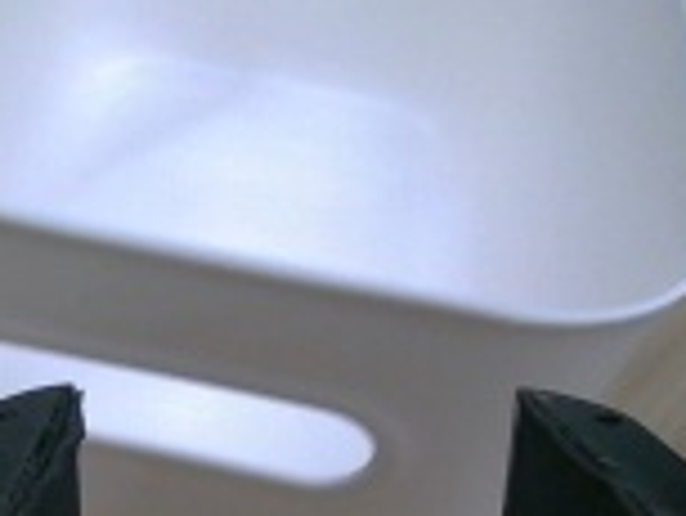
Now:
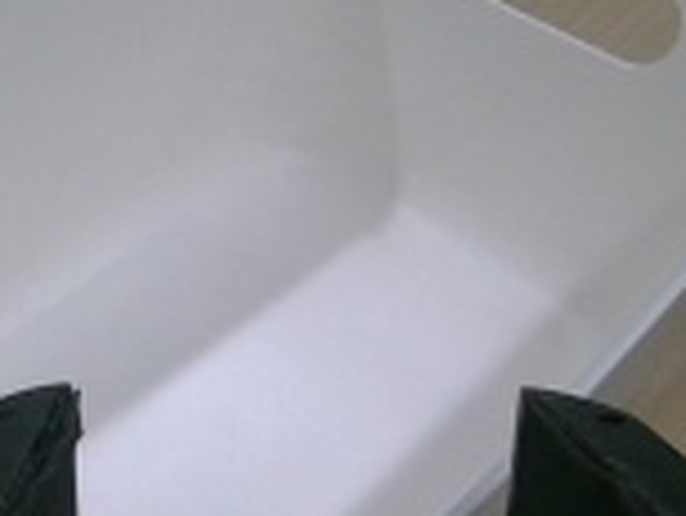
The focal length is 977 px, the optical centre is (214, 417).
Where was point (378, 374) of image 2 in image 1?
out of view
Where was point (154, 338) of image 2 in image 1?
hidden
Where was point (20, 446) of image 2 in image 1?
on the gripper
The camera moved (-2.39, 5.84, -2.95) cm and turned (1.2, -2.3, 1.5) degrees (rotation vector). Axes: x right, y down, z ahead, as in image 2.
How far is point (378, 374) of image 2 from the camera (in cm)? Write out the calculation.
Match in image 1: out of view, so can't triangulate
Depth by eye ≈ 31.3 cm
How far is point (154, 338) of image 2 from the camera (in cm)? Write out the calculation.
Match in image 1: hidden, so can't triangulate
Depth by eye ≈ 31.7 cm
